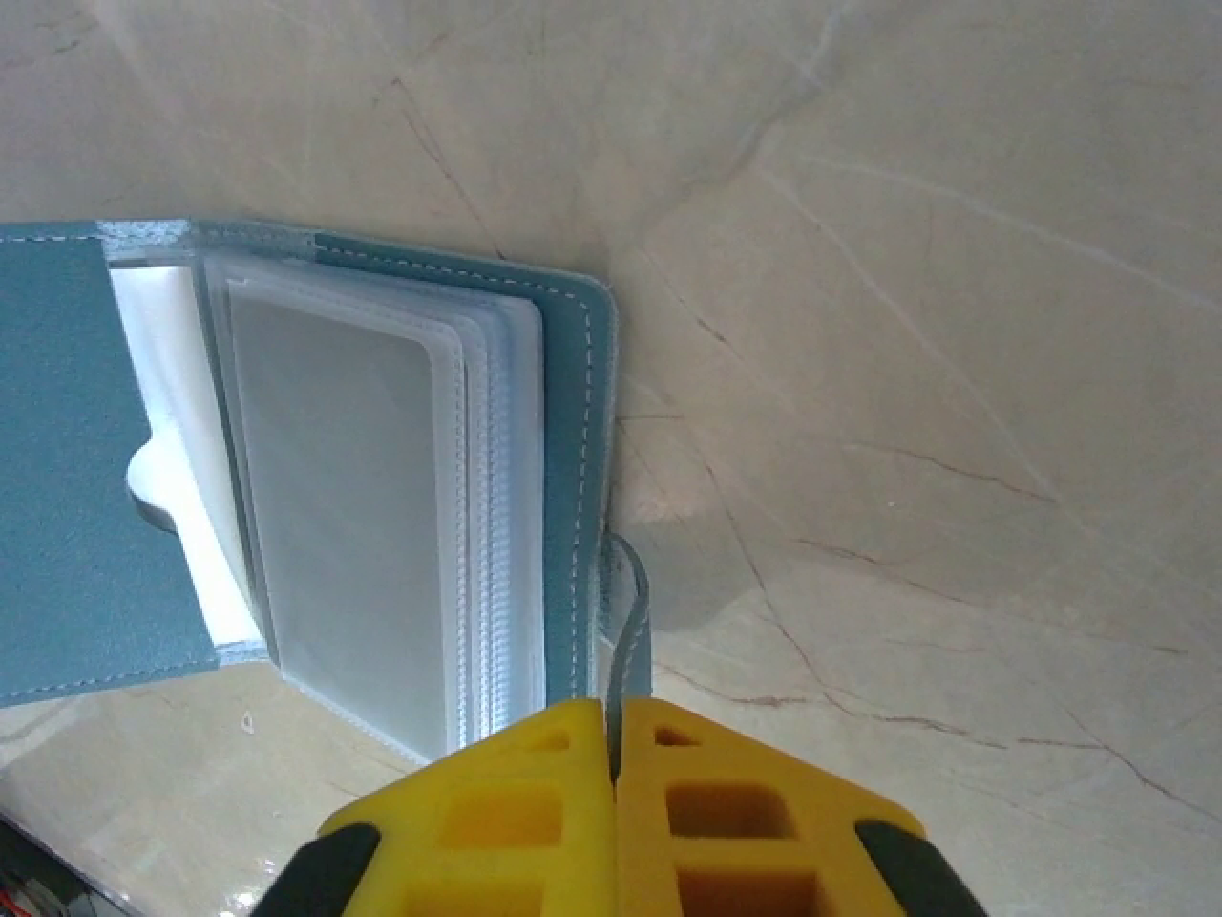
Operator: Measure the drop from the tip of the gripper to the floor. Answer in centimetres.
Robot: 3.4
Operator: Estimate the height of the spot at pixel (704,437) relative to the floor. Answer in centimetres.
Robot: 0.0
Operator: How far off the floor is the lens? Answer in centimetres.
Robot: 9.6
